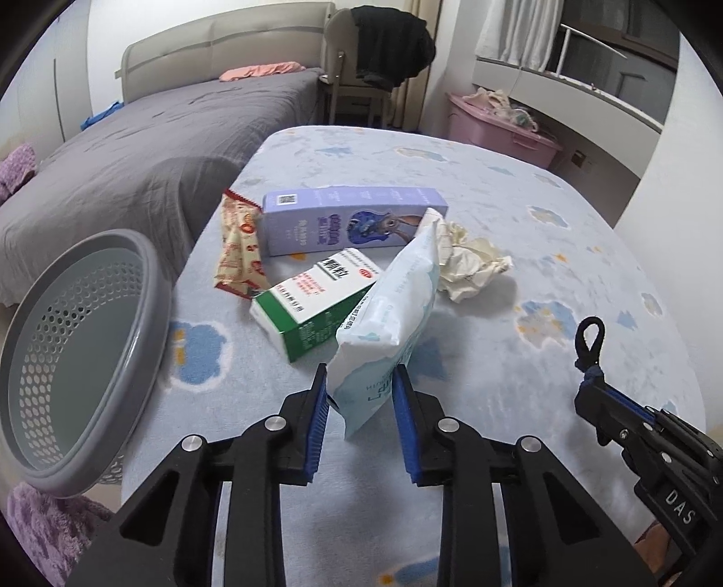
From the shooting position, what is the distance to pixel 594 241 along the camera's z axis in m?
0.333

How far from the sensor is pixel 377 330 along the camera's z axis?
99 millimetres

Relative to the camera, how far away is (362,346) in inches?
3.81

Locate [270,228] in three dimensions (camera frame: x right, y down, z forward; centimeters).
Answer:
(-6.9, -5.6, 19.8)

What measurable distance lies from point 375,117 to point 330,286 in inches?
79.88

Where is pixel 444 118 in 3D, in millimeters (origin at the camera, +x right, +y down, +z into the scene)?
(514, -1150, 1402)

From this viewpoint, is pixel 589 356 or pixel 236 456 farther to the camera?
pixel 589 356

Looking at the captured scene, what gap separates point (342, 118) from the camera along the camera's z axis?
5.542ft

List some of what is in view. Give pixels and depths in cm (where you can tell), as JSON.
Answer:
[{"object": "blue blanket", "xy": [519, 190], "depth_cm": 38.7}, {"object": "grey basket", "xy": [82, 352]}]

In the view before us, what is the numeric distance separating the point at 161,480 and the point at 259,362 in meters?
0.115

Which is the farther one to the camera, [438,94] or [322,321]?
[438,94]

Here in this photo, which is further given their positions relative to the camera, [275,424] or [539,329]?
[539,329]

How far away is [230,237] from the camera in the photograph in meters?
0.184

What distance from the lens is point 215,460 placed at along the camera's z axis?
65 mm

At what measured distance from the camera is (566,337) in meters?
0.199

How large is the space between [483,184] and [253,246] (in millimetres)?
355

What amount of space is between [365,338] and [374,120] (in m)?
2.098

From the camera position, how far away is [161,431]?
0.396 ft
